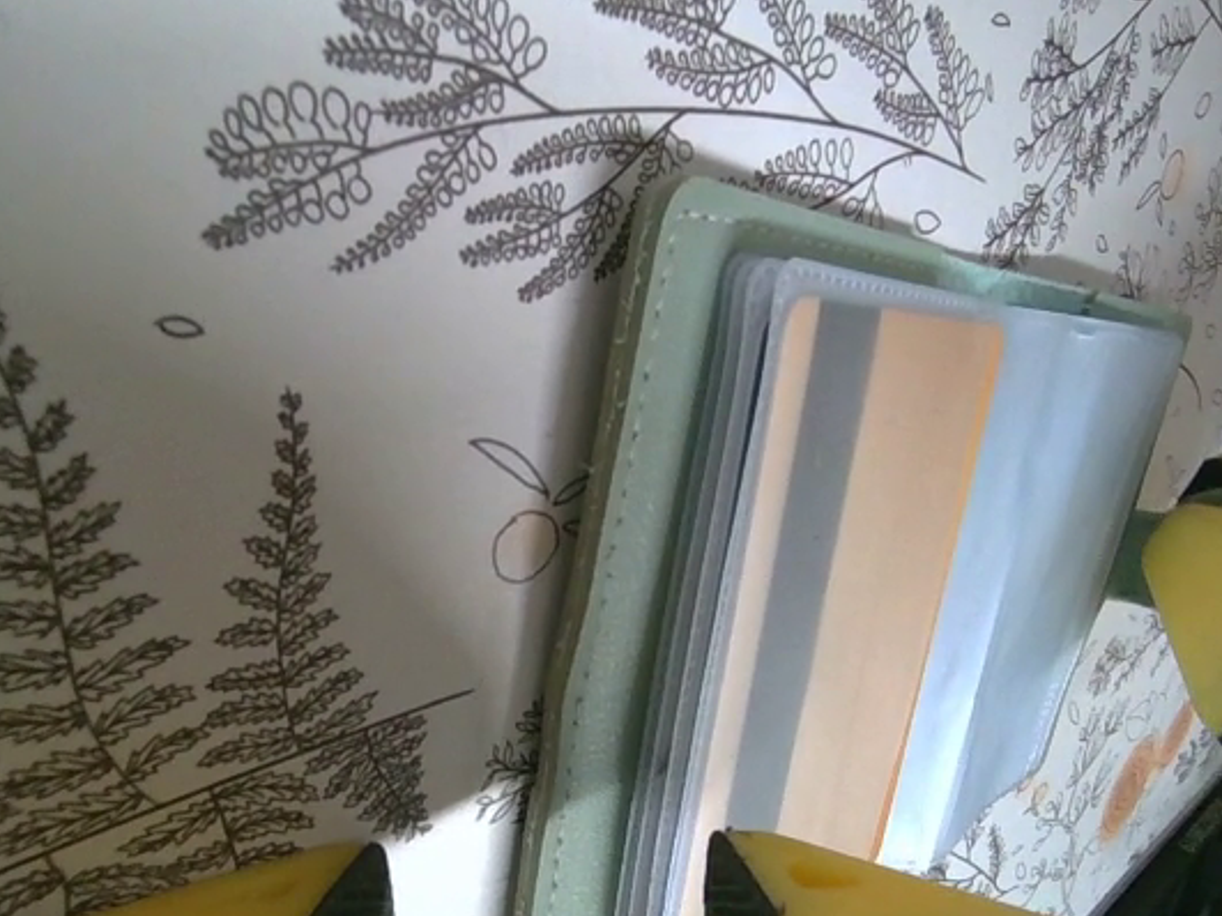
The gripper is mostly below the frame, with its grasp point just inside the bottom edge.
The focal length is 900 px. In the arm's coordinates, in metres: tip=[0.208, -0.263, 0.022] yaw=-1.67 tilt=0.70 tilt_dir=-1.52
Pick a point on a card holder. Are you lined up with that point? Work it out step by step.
Card holder: pixel (696, 222)
Spot straight below the gripper: (482, 825)
Offset right in the picture ≈ 0.022 m
Offset up in the picture ≈ 0.063 m
Picture right, in the arm's axes = (cos(yaw), sin(yaw)) = (cos(-1.67), sin(-1.67)) = (-0.099, -0.995)
Picture up, in the arm's axes = (-sin(yaw), cos(yaw)) = (0.995, -0.099)
Move = offset right · picture right + offset up · picture up = 0.022 · (-0.099, -0.995) + 0.063 · (0.995, -0.099) = (0.061, -0.028) m
Goal = tip + move = (0.208, -0.263) + (0.061, -0.028) = (0.269, -0.291) m
Length of the move = √(0.061² + (-0.028)²) = 0.067 m
Lined up (within 0.02 m)? 0.067 ≥ 0.02, so no
